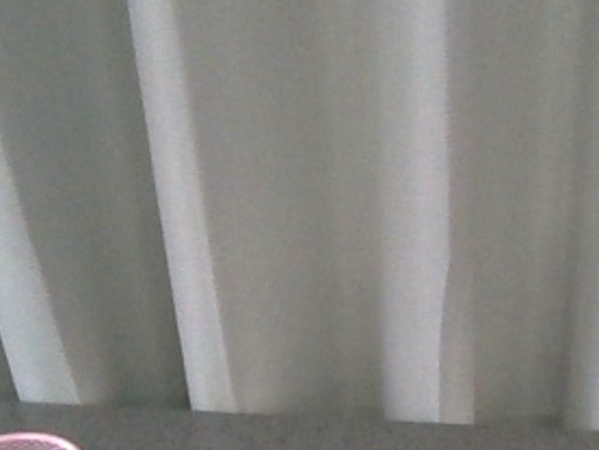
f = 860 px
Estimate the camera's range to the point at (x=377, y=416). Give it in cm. Relative to the camera, the point at (x=377, y=416) sits at a depth of 67.7 cm.
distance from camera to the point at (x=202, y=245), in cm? From where the picture was taken, the point at (x=202, y=245) is about 61.2 cm away.
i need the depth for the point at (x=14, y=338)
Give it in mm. In this image, the depth of the point at (x=14, y=338) is roughly 687 mm.
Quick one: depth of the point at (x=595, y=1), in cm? Measured from the camera, the point at (x=595, y=1) is 53.4 cm away.
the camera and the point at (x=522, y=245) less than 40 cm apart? no
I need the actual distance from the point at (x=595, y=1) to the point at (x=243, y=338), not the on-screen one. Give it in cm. The distance from the point at (x=595, y=1) to the point at (x=243, y=338) is 33.6 cm.
